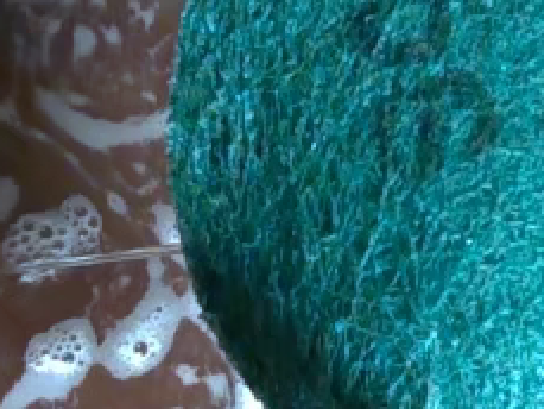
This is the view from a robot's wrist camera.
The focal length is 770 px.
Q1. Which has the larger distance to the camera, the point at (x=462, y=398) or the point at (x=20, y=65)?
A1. the point at (x=20, y=65)

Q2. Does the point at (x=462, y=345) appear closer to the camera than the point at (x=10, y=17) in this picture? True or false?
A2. true

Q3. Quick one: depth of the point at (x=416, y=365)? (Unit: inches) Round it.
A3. 3 in

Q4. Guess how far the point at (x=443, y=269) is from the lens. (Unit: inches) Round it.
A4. 3 in

